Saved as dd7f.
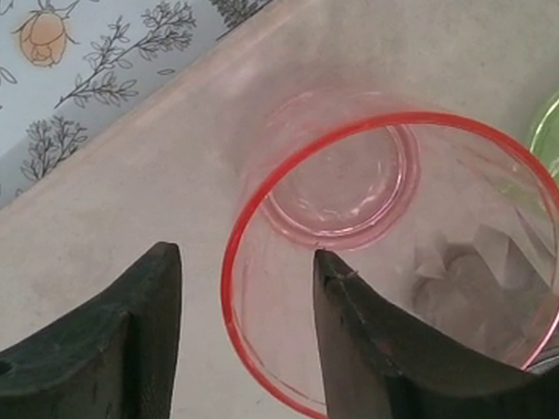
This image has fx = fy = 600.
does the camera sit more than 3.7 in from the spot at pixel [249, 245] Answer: yes
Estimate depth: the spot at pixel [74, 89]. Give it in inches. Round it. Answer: 8
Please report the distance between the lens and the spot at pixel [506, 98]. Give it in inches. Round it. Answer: 9
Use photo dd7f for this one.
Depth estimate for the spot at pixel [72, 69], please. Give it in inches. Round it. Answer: 8
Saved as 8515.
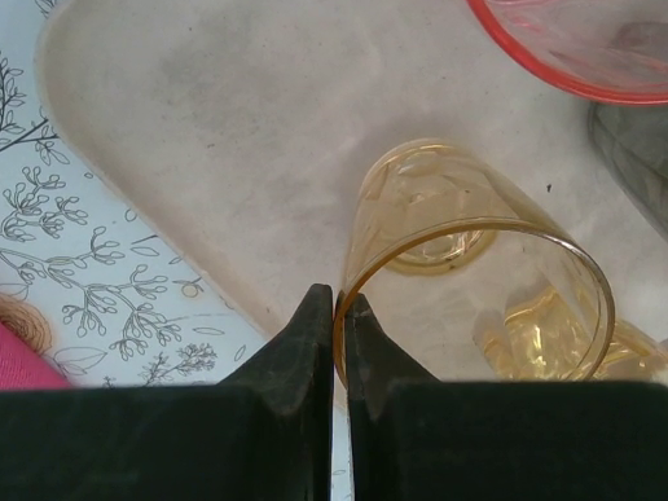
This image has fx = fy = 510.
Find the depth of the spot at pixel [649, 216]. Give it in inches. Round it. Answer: 6
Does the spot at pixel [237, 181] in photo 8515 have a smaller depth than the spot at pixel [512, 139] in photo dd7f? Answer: yes
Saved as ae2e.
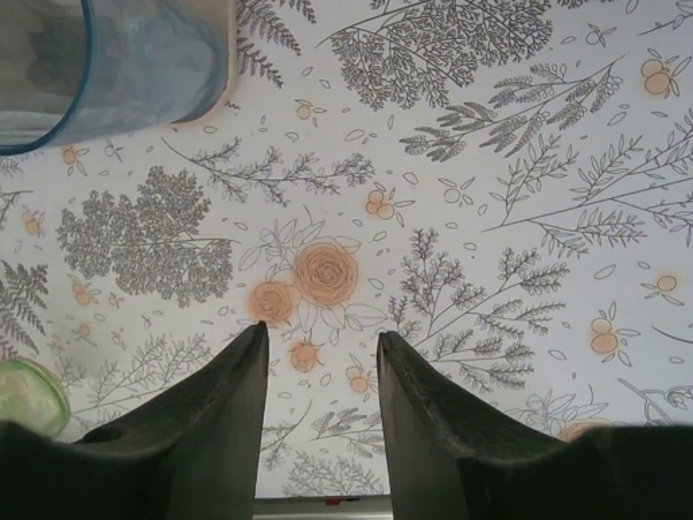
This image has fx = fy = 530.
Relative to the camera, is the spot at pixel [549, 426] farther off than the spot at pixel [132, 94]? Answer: yes
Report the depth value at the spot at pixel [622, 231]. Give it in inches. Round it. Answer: 11
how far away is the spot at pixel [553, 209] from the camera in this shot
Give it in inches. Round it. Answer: 11
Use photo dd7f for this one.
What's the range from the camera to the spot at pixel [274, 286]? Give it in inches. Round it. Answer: 9
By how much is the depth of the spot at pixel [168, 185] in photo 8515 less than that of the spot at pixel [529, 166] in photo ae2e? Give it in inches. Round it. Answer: 3
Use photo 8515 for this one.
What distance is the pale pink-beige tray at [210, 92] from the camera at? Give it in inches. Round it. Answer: 7
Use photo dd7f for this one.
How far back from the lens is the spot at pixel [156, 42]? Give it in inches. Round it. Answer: 8
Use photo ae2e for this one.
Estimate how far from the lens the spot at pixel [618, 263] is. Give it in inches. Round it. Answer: 11
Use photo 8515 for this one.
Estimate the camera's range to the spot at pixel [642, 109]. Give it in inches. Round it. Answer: 6
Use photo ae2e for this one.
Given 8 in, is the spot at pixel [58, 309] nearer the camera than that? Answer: no
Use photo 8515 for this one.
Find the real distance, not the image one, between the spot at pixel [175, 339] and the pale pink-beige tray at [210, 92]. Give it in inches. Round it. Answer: 5
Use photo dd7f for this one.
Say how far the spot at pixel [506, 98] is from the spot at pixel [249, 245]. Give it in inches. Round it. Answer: 4
